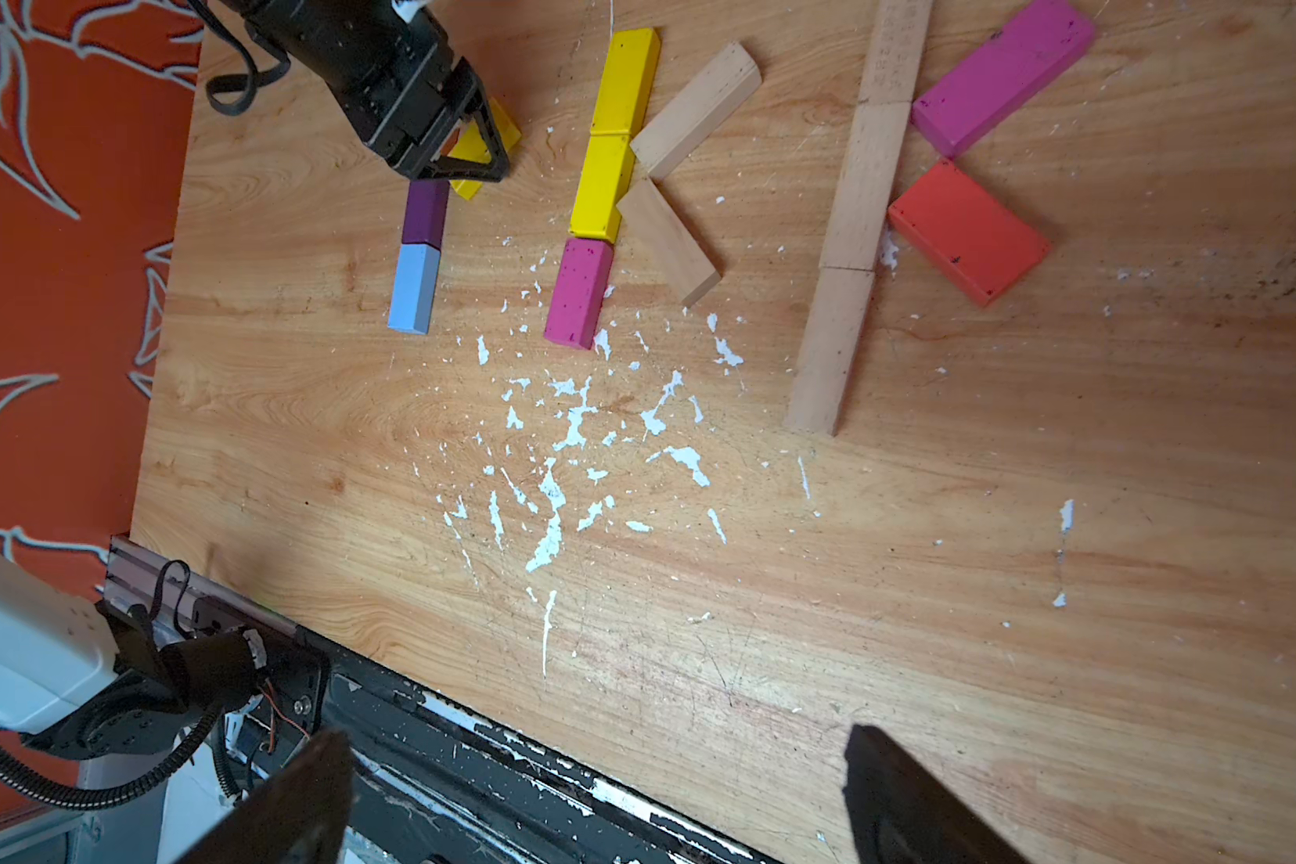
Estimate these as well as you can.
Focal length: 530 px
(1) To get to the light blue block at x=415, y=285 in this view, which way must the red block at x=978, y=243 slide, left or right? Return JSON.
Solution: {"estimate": "left"}
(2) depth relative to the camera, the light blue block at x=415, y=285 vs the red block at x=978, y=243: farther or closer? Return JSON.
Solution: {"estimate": "farther"}
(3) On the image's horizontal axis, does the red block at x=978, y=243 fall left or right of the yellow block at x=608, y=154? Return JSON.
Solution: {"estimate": "right"}
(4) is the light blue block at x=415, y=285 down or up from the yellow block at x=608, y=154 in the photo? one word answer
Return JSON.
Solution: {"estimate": "down"}
